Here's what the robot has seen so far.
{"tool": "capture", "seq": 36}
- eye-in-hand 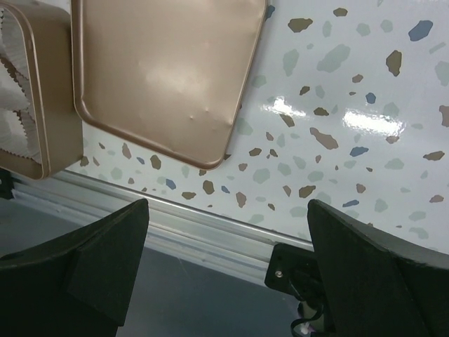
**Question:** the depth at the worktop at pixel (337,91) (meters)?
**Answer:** ~0.240 m.

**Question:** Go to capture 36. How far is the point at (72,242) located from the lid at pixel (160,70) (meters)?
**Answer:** ~0.228 m.

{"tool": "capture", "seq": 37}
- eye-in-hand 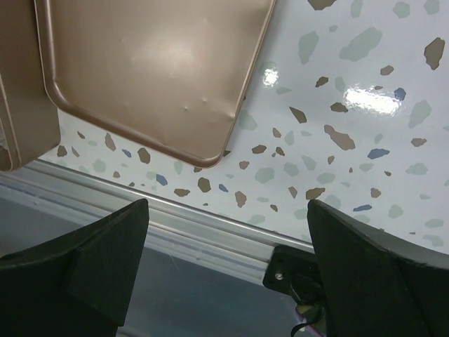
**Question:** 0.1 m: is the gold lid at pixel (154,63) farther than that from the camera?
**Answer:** Yes.

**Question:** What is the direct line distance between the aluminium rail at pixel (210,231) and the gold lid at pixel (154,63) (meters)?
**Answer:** ~0.190 m.

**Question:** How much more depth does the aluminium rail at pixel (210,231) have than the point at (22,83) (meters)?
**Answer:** ~0.085 m.

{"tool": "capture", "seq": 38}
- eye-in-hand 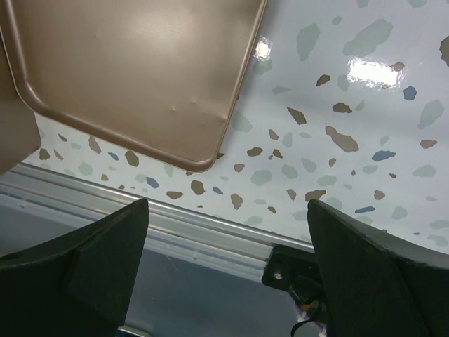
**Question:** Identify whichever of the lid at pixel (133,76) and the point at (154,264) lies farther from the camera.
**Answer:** The point at (154,264).

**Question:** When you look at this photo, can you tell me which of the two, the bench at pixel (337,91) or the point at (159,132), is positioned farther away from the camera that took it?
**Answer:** The point at (159,132).

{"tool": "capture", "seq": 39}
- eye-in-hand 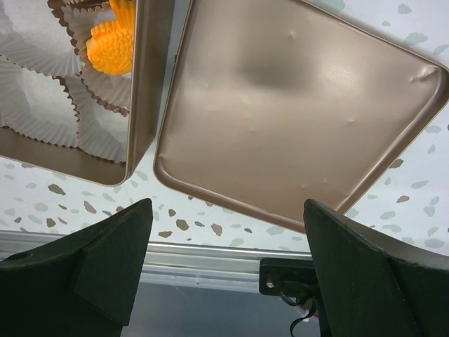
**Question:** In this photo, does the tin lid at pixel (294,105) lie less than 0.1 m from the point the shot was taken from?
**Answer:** No.

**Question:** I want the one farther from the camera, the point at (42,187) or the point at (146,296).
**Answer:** The point at (146,296).

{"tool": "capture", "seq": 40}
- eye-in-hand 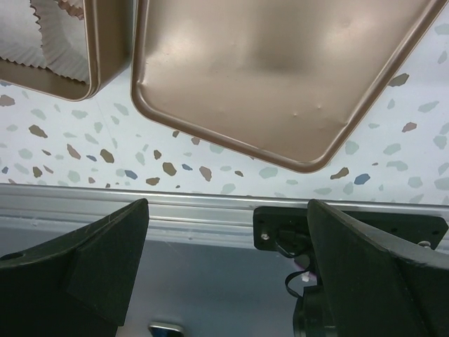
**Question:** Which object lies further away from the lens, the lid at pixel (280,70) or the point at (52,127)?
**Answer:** The point at (52,127).

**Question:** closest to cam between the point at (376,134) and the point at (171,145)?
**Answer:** The point at (376,134).

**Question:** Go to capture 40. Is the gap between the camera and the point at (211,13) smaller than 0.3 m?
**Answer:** Yes.

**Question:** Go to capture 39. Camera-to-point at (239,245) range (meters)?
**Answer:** ~0.332 m.

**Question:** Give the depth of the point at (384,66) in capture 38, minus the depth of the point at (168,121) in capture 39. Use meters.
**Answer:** -0.065 m.

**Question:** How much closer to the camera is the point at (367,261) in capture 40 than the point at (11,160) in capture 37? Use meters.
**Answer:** 0.174 m.

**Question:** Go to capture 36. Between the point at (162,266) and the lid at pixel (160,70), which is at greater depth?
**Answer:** The point at (162,266).

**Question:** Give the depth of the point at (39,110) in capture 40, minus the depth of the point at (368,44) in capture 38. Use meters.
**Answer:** 0.109 m.

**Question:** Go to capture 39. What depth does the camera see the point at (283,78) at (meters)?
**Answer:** ~0.205 m.

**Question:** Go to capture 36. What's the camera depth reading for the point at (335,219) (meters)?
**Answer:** ~0.111 m.

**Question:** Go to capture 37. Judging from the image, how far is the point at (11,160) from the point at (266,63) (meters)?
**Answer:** ~0.251 m.

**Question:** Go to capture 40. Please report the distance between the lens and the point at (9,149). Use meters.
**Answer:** ~0.320 m.

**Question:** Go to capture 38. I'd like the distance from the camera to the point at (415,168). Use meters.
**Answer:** ~0.210 m.

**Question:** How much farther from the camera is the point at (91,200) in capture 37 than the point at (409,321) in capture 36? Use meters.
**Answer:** 0.283 m.

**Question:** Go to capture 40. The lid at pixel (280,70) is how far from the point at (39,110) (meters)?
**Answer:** ~0.243 m.

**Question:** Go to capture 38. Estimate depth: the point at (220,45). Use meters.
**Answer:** ~0.187 m.

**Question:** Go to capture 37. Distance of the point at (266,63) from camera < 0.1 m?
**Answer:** No.

